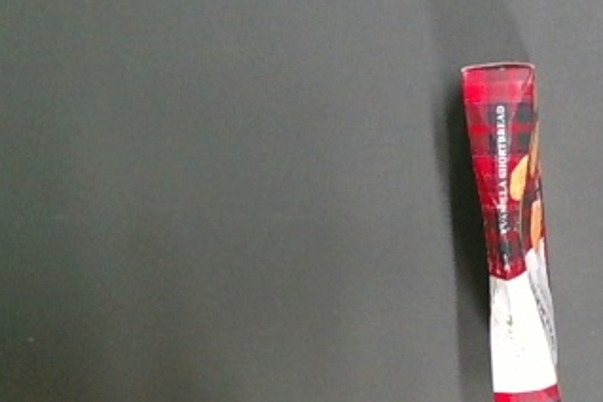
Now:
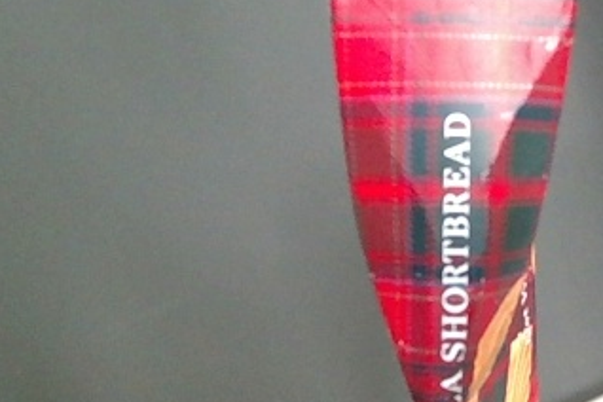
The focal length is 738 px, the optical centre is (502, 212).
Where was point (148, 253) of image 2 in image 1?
[311, 151]
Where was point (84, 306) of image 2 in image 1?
[222, 181]
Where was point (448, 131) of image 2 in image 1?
moved
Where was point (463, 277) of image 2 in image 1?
moved
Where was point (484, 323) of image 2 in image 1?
moved
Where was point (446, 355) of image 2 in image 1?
moved
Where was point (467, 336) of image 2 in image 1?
moved
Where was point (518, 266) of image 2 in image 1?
moved
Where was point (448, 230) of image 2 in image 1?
moved
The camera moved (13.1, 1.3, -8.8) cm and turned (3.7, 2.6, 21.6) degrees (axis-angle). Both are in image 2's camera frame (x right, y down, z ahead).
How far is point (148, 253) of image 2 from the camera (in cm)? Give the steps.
In image 1: (311, 151)
Lens distortion: small
Without the rotation = (311, 151) rotated by (-3.7, -2.6, -21.6) degrees = (275, 279)
Disparity in x = 275 - 148 = 127 px
Pixels from centre = 275 - 502 = -227 px
Depth = (focal length * move right - pixels from centre * move ahead) / disparity = (738 * 13.1 - (-227) * (-8.8)) / 127 = (9667.8 - 1997.6) / 127 = 7670.2 / 127 = 60.4 cm
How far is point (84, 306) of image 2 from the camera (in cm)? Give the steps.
In image 1: (222, 181)
Lens distortion: small
Without the rotation = (222, 181) rotated by (-3.7, -2.6, -21.6) degrees = (200, 341)
Disparity in x = 200 - 84 = 116 px
Pixels from centre = 200 - 502 = -302 px
Depth = (focal length * move right - pixels from centre * move ahead) / disparity = (738 * 13.1 - (-302) * (-8.8)) / 116 = (9667.8 - 2657.6) / 116 = 7010.2 / 116 = 60.4 cm
